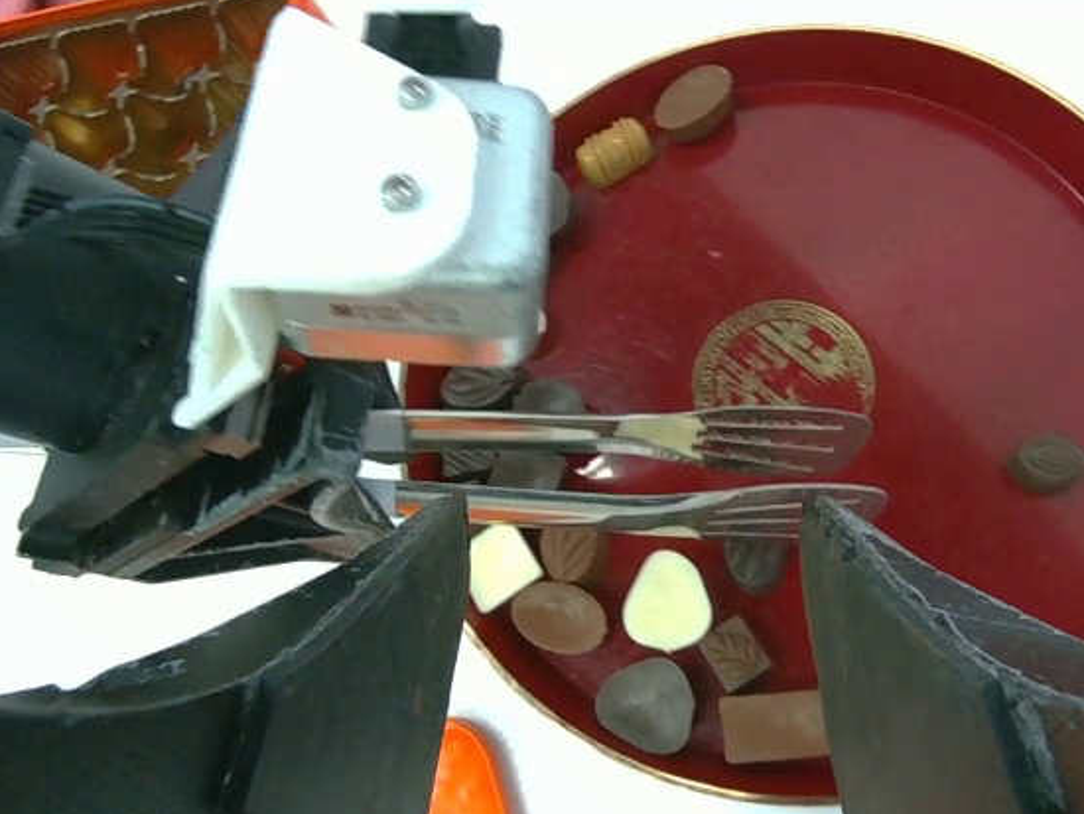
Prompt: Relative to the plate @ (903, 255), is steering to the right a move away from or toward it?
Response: Toward.

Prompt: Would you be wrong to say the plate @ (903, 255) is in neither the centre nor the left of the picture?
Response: No.

